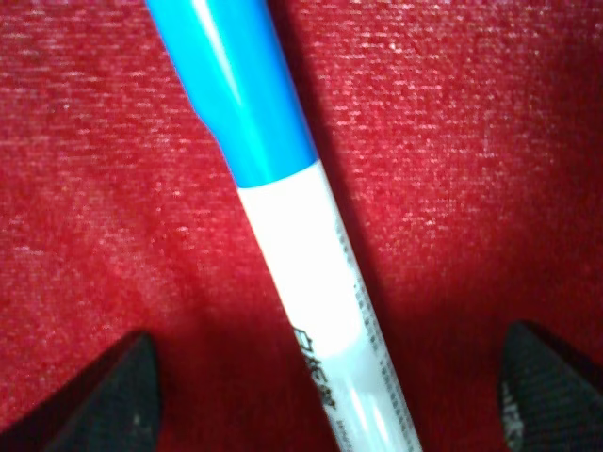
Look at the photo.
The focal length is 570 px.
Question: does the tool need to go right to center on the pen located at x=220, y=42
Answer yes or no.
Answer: No

